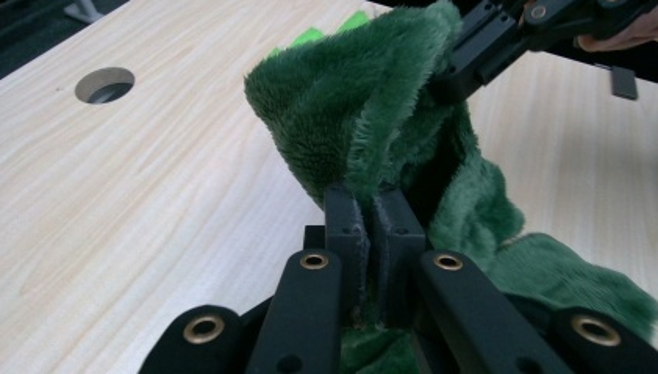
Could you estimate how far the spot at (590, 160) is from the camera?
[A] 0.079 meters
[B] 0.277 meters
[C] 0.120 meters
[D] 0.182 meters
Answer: B
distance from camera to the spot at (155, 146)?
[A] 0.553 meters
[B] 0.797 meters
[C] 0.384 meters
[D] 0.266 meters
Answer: D
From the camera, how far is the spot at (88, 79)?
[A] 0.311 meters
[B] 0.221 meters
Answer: A
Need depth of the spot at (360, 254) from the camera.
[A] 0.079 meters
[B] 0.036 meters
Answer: A
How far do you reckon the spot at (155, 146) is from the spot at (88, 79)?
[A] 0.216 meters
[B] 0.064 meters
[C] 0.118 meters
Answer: C
